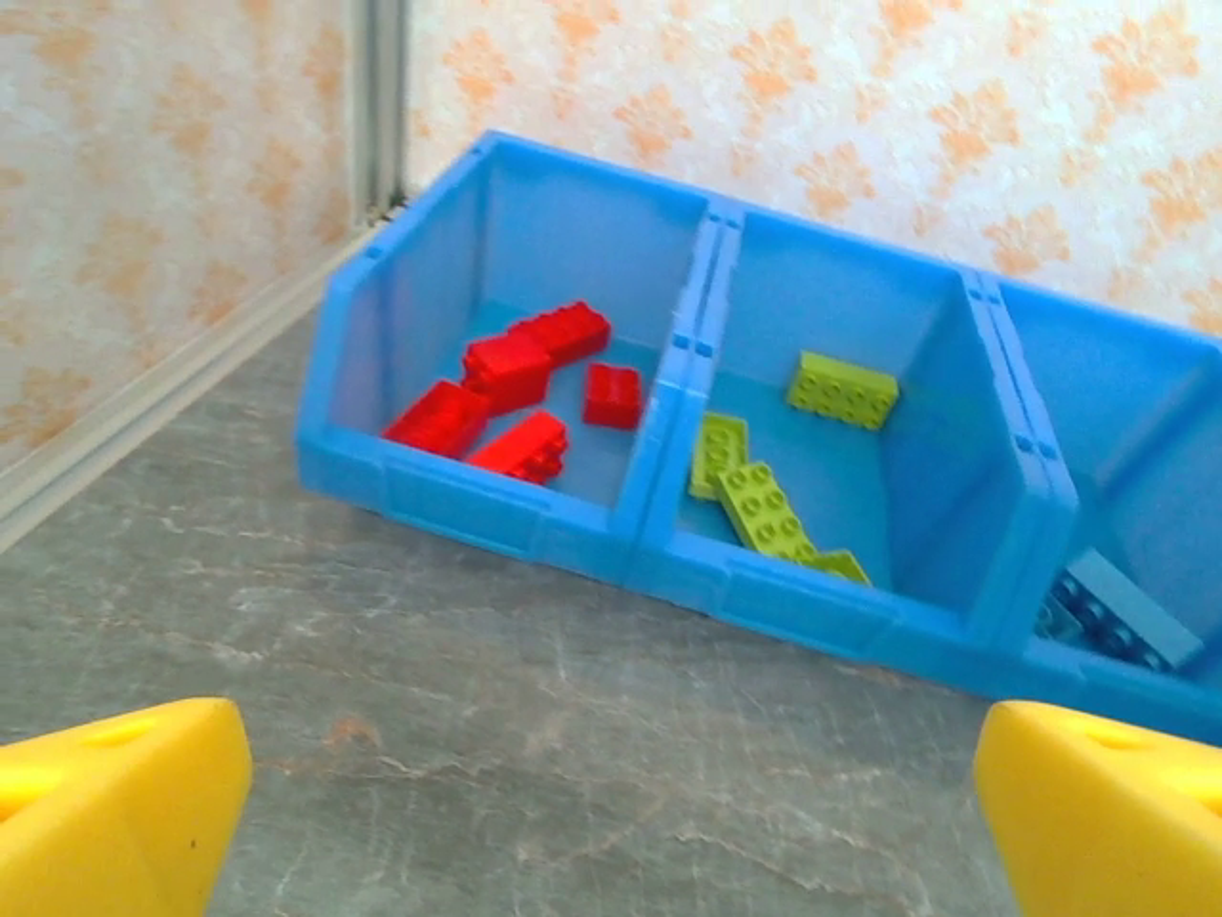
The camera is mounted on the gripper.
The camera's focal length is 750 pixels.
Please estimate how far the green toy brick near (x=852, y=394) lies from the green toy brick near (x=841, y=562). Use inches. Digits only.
5.8

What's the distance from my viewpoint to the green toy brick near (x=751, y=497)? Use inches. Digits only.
15.3

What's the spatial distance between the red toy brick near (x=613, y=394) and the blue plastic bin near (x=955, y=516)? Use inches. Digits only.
7.7

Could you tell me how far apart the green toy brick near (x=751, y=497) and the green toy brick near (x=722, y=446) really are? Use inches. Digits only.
2.0

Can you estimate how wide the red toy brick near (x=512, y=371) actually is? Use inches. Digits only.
1.9

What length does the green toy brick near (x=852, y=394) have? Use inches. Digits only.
2.6

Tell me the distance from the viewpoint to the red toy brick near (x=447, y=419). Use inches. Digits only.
15.3

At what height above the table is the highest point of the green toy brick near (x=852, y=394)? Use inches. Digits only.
1.4

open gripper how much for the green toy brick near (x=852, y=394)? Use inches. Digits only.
1.4

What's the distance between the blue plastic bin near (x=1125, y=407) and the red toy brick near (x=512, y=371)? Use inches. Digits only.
15.0

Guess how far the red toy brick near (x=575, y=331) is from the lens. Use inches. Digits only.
18.6

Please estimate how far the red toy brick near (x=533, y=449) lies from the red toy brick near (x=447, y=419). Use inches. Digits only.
2.0

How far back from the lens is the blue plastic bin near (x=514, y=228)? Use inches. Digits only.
18.9

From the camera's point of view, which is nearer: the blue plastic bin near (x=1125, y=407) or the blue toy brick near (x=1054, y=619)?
blue toy brick

